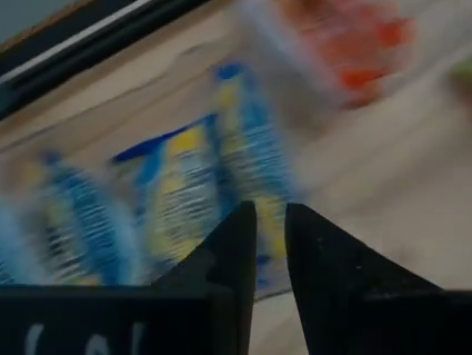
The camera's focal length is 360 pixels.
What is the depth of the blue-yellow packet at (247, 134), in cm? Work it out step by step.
Real span: about 13.9 cm
Opposite edges: (227, 63), (283, 264)
Span in the image = sqrt((283 - 227)^2 + (264 - 63)^2) = 209 px
Depth = focal length * real span / span in the image = 360 * 13.9 / 209 = 23.9 cm
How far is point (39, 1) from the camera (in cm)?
36.3
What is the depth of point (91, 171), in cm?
32.7
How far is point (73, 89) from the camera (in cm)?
34.4
